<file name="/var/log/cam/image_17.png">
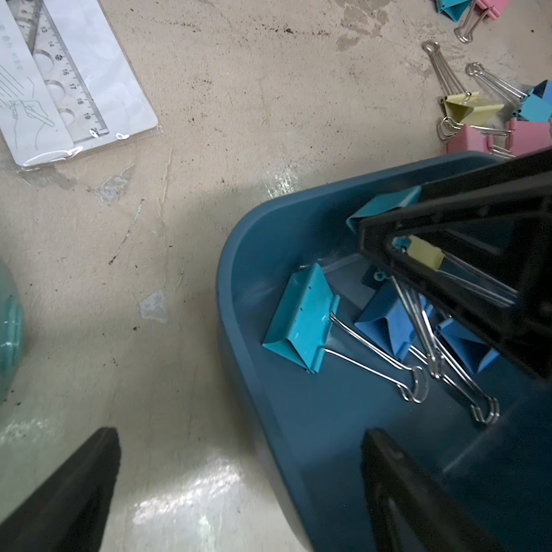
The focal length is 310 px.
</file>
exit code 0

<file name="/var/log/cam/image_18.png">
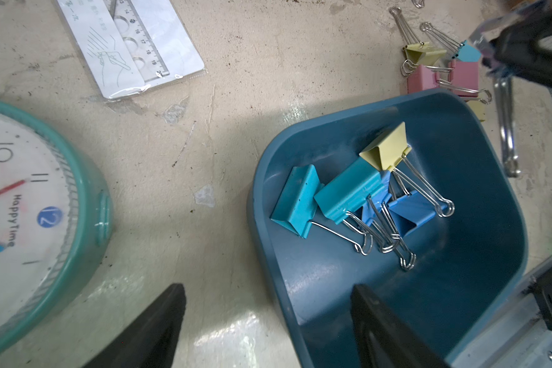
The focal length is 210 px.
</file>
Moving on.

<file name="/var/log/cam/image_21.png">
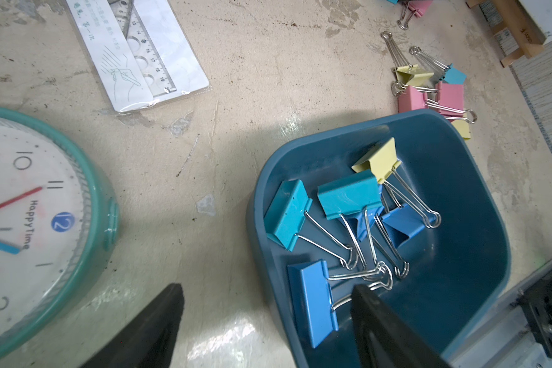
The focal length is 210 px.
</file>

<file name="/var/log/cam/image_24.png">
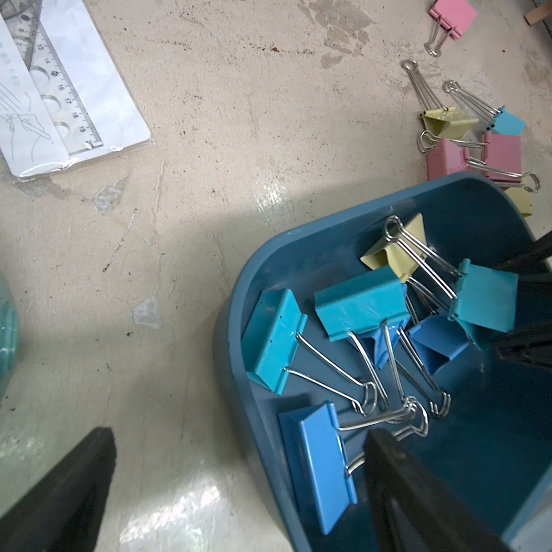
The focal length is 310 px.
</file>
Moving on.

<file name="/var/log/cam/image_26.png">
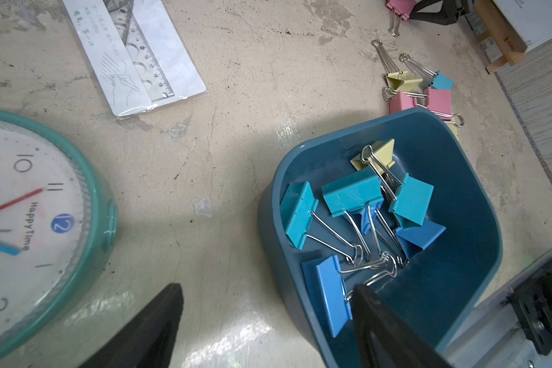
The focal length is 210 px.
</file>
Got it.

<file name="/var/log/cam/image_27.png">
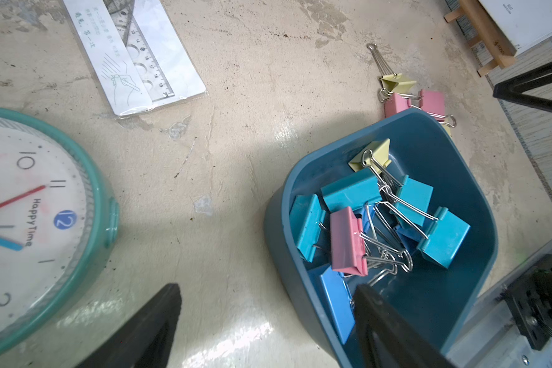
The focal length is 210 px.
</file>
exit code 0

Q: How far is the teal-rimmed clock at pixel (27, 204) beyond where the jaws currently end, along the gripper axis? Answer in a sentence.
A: It's 2.9 centimeters.
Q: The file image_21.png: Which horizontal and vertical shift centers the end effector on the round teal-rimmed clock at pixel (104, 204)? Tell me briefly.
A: 10.1 centimeters to the left and 1.8 centimeters up.
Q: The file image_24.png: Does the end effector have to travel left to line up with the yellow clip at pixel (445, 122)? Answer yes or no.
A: no
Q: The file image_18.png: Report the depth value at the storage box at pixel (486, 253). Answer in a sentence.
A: The camera is 20.7 centimeters from the storage box at pixel (486, 253).
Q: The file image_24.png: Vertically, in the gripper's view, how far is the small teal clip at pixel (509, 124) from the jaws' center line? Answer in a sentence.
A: That's 6.9 centimeters up, gripper frame.
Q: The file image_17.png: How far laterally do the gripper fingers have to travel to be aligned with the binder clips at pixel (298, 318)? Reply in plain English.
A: For the binder clips at pixel (298, 318): 2.7 centimeters to the right.
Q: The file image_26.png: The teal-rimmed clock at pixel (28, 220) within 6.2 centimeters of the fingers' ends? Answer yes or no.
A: no
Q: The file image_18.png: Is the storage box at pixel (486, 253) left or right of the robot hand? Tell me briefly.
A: Looks like right.
